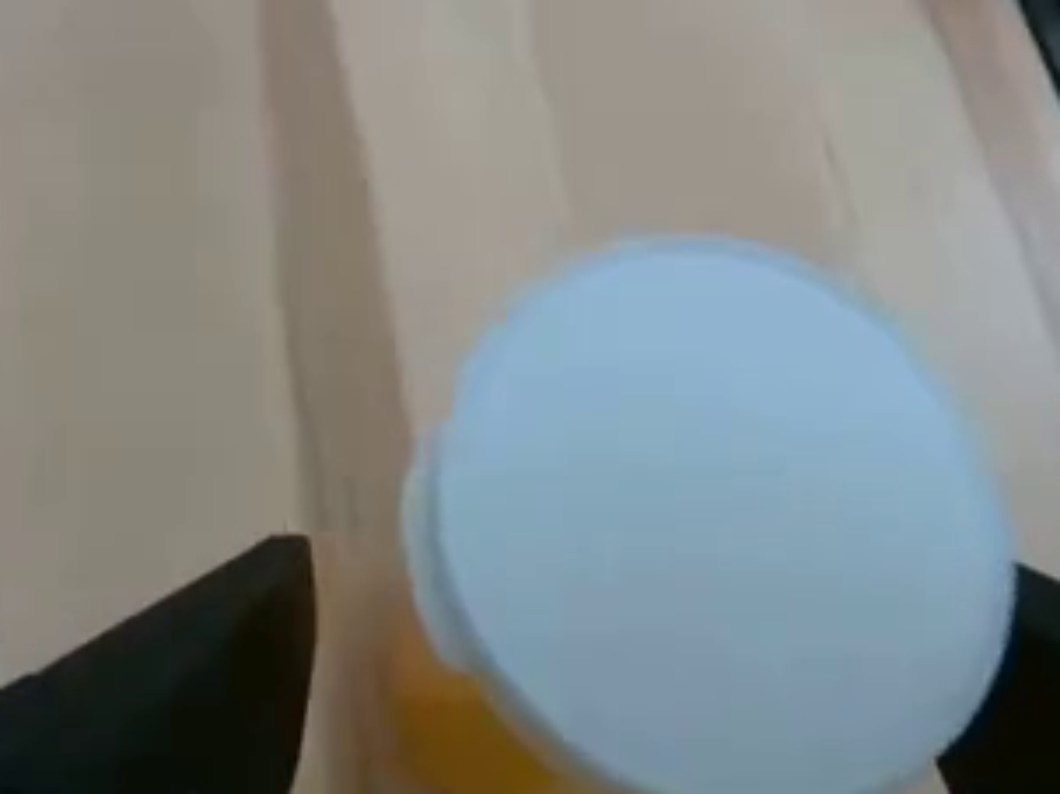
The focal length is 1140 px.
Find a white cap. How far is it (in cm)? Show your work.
Pixel: (711, 547)
Endpoints: (495, 326), (936, 750)
Apparent size = sqrt((936 - 495)**2 + (750 - 326)**2) = 612 px
Actual size ~ 4.0 cm
Distance = focal length * actual size / apparent size = 1140 * 4.0 / 612 = 7.5 cm
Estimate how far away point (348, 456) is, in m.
0.150
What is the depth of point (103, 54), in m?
0.169
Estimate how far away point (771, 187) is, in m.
0.187
